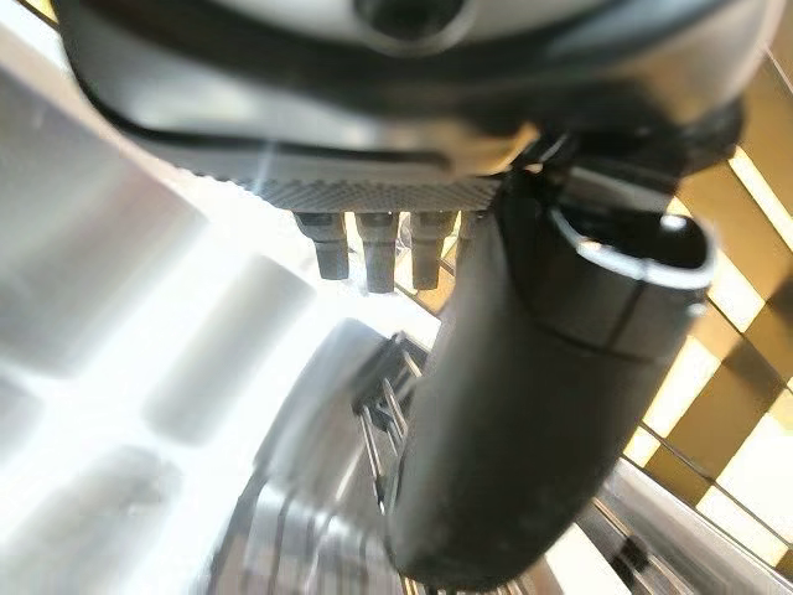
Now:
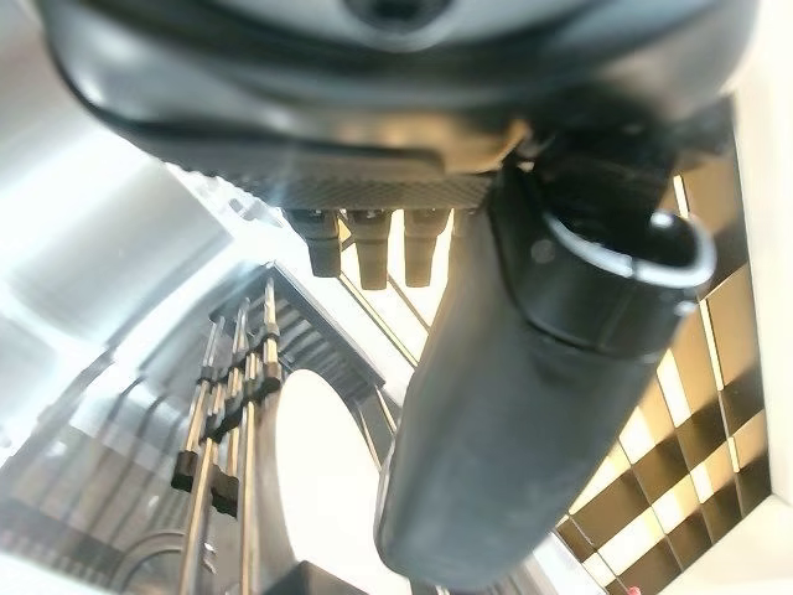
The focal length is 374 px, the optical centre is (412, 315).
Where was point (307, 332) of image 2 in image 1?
hidden
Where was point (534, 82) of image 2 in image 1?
on the gripper
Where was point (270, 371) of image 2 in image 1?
hidden
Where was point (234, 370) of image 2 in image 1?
hidden
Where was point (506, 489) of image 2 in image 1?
moved
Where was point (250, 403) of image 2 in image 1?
hidden
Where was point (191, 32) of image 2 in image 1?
on the gripper
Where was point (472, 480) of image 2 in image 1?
moved
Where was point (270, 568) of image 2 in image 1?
out of view
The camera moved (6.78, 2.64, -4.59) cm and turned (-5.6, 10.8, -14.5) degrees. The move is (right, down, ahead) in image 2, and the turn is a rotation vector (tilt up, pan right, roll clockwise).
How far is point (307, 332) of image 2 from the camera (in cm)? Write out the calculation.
Match in image 1: hidden, so can't triangulate
Depth: about 43.2 cm
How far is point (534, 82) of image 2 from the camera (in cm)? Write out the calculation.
Match in image 1: it moves with the camera, so can't triangulate
Depth: about 4.5 cm
